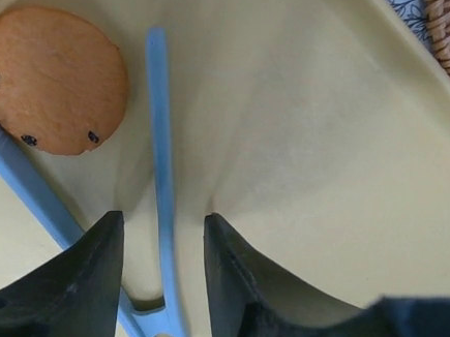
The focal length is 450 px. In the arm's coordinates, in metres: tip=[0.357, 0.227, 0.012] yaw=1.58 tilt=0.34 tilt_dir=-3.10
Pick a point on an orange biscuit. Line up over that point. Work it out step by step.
Orange biscuit: pixel (50, 72)
Where the gripper would land: (163, 216)
Error right in the picture ≈ -0.029 m
Error up in the picture ≈ 0.053 m
Picture right, in the arm's axes = (cos(yaw), sin(yaw)) = (cos(1.58), sin(1.58)) = (-0.009, 1.000)
Picture up, in the arm's axes = (-sin(yaw), cos(yaw)) = (-1.000, -0.009)
Move = error right × picture right + error up × picture up = -0.029 × (-0.009, 1.000) + 0.053 × (-1.000, -0.009) = (-0.053, -0.029) m
Goal = tip + move = (0.357, 0.227) + (-0.053, -0.029) = (0.304, 0.198) m
Distance to move = √((-0.053)² + (-0.029)²) = 0.060 m
Lined up before moving (within 0.02 m)? 0.060 ≥ 0.02, so no
